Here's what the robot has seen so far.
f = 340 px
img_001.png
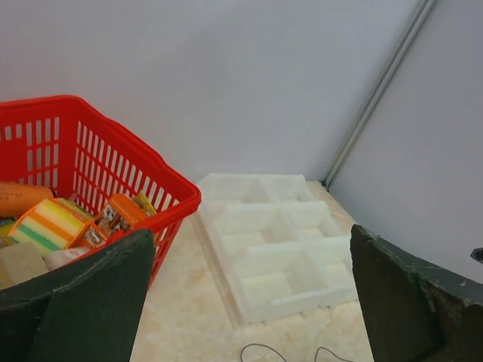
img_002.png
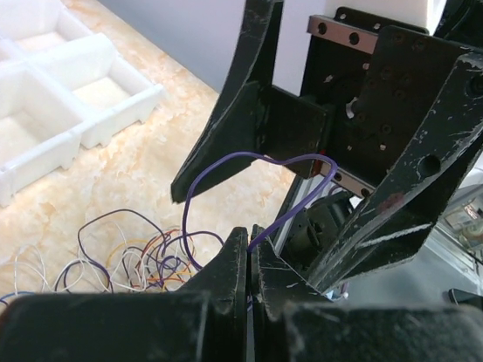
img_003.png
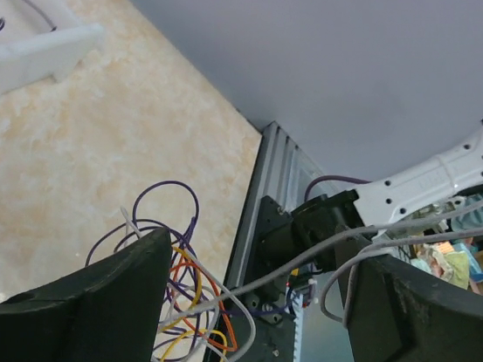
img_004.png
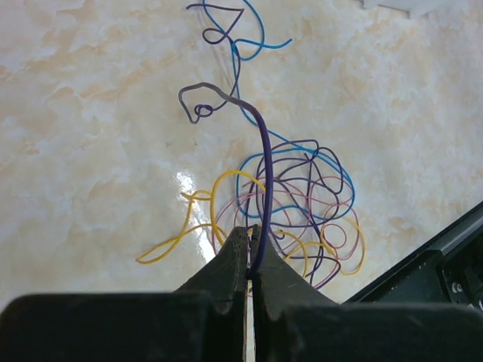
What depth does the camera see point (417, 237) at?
40.7 cm

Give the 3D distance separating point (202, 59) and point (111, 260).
17.7 cm

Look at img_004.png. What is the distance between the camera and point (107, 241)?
23.7 cm

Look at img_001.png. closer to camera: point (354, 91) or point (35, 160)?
Point (35, 160)

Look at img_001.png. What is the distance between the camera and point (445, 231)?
84.7 cm

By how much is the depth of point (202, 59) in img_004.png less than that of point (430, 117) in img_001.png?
58.0 cm

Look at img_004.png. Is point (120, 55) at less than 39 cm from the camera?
Yes

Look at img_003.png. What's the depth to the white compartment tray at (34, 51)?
28.0 cm

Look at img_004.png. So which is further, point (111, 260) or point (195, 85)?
Point (195, 85)

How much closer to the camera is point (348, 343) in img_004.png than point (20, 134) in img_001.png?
51.3 cm

